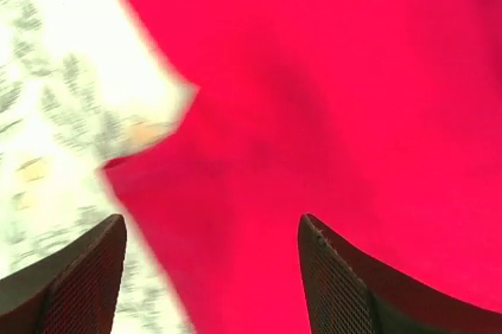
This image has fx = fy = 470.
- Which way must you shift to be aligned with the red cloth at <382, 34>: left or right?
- From what I can see, right.
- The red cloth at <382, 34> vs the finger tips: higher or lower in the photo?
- The red cloth at <382, 34> is higher in the photo.
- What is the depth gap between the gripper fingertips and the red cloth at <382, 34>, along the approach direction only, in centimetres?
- 8 centimetres.
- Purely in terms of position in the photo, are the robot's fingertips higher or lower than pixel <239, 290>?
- The robot's fingertips are higher in the photo.
